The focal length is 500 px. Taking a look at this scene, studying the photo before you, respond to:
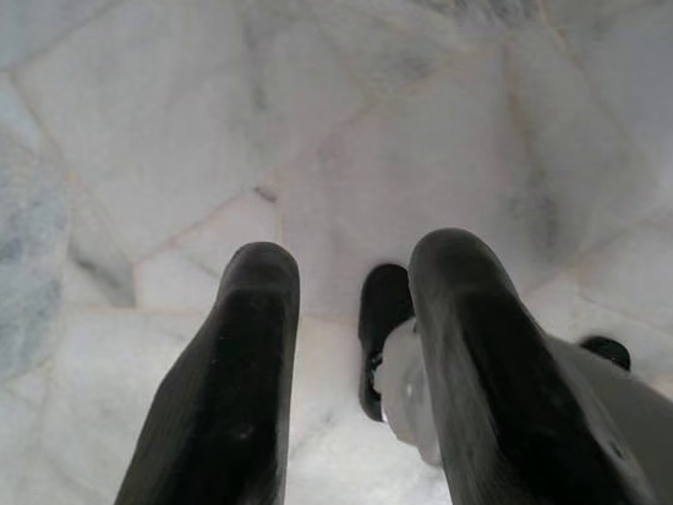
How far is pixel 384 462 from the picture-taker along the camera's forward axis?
639mm

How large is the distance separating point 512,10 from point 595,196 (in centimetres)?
26.3

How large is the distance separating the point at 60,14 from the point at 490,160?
0.597m

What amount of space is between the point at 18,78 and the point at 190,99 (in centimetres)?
23.2

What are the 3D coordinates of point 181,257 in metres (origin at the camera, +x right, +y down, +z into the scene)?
(-0.201, 0.006, 0.644)

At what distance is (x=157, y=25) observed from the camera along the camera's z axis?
64.2cm

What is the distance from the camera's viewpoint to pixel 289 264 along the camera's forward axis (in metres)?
0.135

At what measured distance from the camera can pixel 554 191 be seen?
2.103ft

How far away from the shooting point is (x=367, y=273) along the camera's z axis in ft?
2.101

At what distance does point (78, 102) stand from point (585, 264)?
2.266ft

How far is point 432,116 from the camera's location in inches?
25.21

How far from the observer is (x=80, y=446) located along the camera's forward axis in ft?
2.128

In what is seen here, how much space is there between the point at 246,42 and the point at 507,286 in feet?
2.108

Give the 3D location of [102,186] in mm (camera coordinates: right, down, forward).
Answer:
(-308, -87, 643)

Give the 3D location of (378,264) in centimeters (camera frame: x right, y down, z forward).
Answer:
(5.4, 1.5, 64.0)

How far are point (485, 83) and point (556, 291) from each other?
28.1 cm

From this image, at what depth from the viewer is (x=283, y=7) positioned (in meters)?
0.641

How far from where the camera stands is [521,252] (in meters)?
0.641
